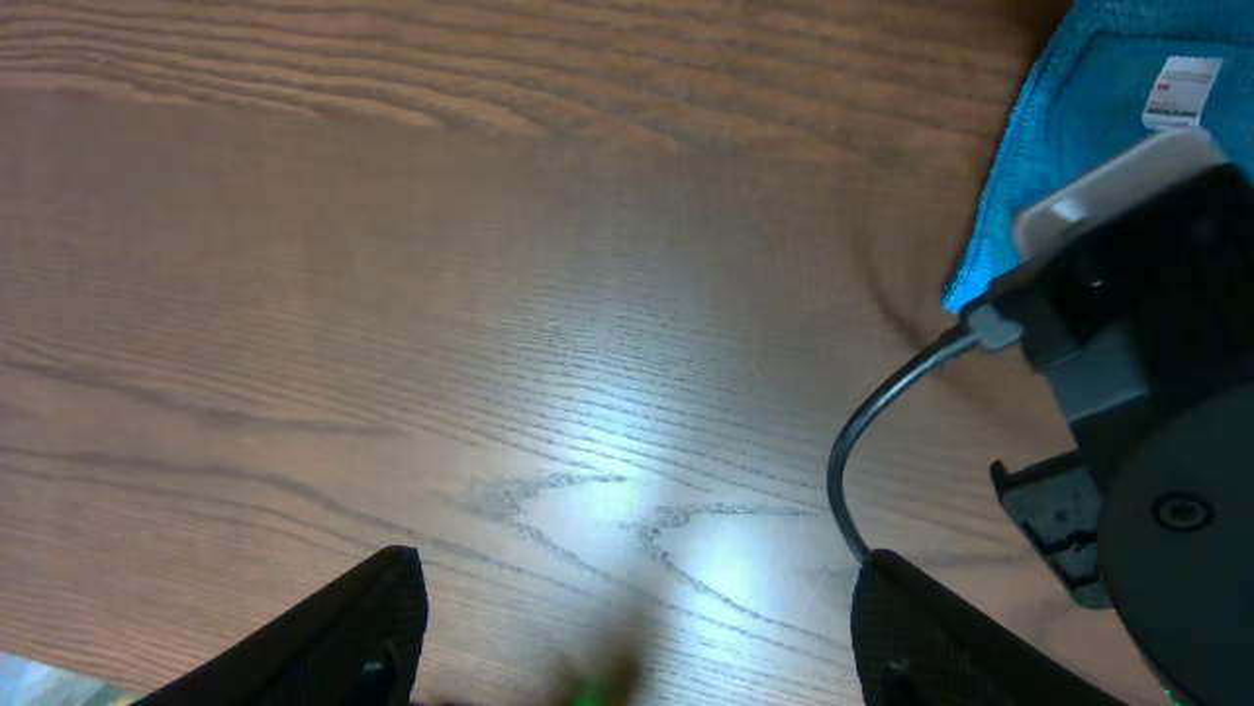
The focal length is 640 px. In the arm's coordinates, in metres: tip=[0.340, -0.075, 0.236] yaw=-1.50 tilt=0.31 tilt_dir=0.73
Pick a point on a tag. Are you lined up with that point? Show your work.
Tag: pixel (1190, 71)
Spot straight below the gripper: (722, 322)
Error right in the picture ≈ 0.184 m
Error up in the picture ≈ 0.113 m
Picture right, in the arm's axes = (cos(yaw), sin(yaw)) = (cos(-1.50), sin(-1.50)) = (0.071, -0.997)
Picture up, in the arm's axes = (-sin(yaw), cos(yaw)) = (0.997, 0.071)
Move = error right × picture right + error up × picture up = 0.184 × (0.071, -0.997) + 0.113 × (0.997, 0.071) = (0.126, -0.175) m
Target = tip + move = (0.340, -0.075) + (0.126, -0.175) = (0.466, -0.250) m
Length of the move = √(0.126² + (-0.175)²) = 0.216 m
Lined up (within 0.02 m)? 0.216 ≥ 0.02, so no
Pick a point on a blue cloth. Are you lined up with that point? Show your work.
Blue cloth: pixel (1072, 126)
Spot straight below the gripper: (722, 322)
Error right in the picture ≈ 0.147 m
Error up in the picture ≈ 0.094 m
Picture right, in the arm's axes = (cos(yaw), sin(yaw)) = (cos(-1.50), sin(-1.50)) = (0.071, -0.997)
Picture up, in the arm's axes = (-sin(yaw), cos(yaw)) = (0.997, 0.071)
Move = error right × picture right + error up × picture up = 0.147 × (0.071, -0.997) + 0.094 × (0.997, 0.071) = (0.104, -0.140) m
Target = tip + move = (0.340, -0.075) + (0.104, -0.140) = (0.444, -0.215) m
Length of the move = √(0.104² + (-0.140)²) = 0.174 m
Lined up (within 0.02 m)? 0.174 ≥ 0.02, so no
